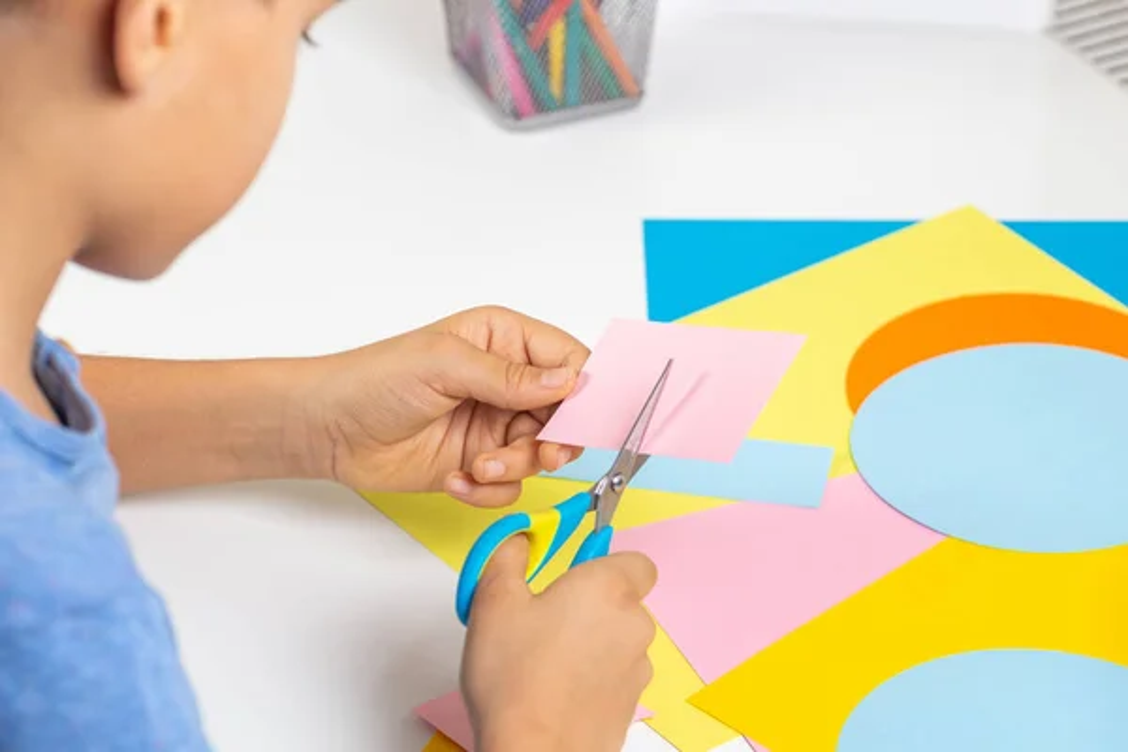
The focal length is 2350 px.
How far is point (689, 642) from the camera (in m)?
0.956
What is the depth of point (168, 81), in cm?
77.2
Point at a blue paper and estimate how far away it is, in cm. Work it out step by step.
Location: (726, 478)
Opposite edges: (553, 474), (828, 474)
Apparent size = 828 - 553 = 275 px
Physical size ~ 12.1 cm
Depth = focal length * physical size / apparent size = 2350 * 12.1 / 275 = 103.4 cm
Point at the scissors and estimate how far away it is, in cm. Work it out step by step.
Location: (564, 514)
Opposite edges: (455, 608), (672, 365)
Apparent size = sqrt((672 - 455)**2 + (608 - 365)**2) = 326 px
Physical size ~ 12.9 cm
Depth = focal length * physical size / apparent size = 2350 * 12.9 / 326 = 93.0 cm
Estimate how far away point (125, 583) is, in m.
0.764
